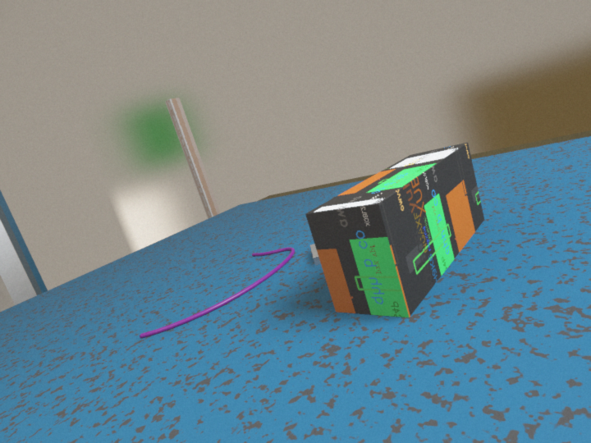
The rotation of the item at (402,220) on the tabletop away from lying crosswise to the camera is 50 deg.
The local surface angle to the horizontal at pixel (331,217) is 90 deg.
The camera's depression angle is 11 deg.
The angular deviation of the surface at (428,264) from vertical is 0 deg.
